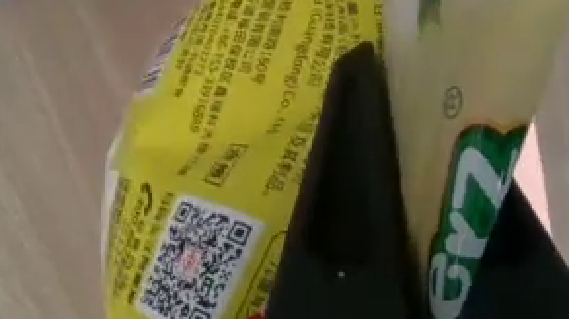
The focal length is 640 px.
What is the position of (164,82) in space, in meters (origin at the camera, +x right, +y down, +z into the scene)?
(-0.023, -0.015, 0.122)

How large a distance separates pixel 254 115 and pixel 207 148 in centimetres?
1.1

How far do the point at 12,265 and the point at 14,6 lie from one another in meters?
0.157

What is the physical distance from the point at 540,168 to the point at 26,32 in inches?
13.43

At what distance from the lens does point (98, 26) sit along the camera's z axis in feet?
1.422

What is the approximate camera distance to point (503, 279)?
0.251 ft

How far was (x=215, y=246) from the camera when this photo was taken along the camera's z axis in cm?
10.5

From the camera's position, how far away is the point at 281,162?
0.338 feet

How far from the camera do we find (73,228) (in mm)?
434

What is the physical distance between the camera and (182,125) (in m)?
0.116

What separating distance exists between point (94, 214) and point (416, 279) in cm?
40.1

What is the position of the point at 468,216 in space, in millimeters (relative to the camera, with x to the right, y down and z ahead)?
(20, 6, 68)

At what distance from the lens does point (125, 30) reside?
1.482ft

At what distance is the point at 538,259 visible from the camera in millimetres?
78

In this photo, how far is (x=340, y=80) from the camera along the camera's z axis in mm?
93

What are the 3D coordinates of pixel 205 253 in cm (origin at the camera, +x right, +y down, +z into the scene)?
(-1.3, 1.5, 10.6)

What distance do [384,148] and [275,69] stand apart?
31 millimetres
